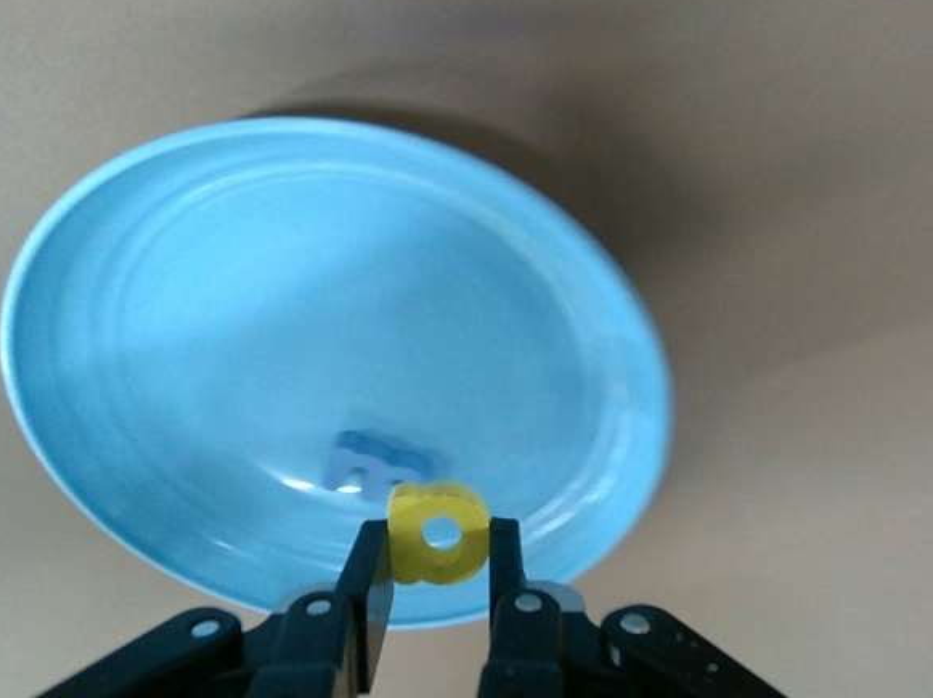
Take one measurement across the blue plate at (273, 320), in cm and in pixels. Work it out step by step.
Physical size ≈ 18.4 cm
Opposite edges: (9, 388), (653, 326)
Apparent size = √((653 - 9)² + (388 - 326)²) = 647 px
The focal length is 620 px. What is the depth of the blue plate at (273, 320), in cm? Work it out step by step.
Distance = focal length · physical size / apparent size = 620 · 18.4 / 647 = 17.6 cm
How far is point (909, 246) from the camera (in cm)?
17.8
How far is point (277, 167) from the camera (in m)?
0.160
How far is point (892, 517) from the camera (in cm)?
23.7
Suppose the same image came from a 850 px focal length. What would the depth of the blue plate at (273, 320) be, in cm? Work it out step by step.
Distance = focal length · physical size / apparent size = 850 · 18.4 / 647 = 24.2 cm
